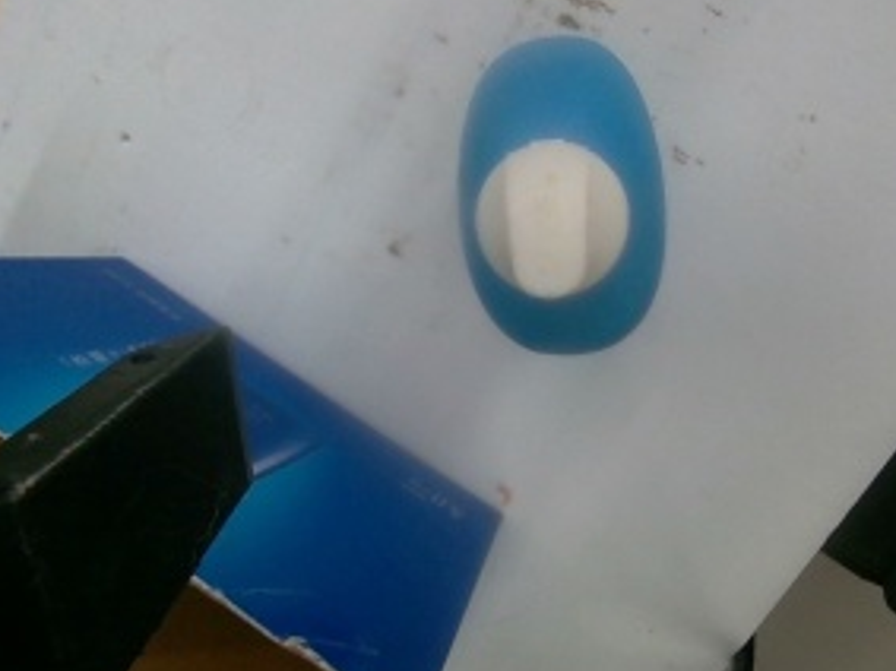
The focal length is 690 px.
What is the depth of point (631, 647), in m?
0.358
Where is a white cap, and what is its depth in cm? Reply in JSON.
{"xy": [552, 207], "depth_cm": 13.9}
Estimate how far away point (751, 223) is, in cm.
32.0
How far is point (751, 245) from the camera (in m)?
0.322
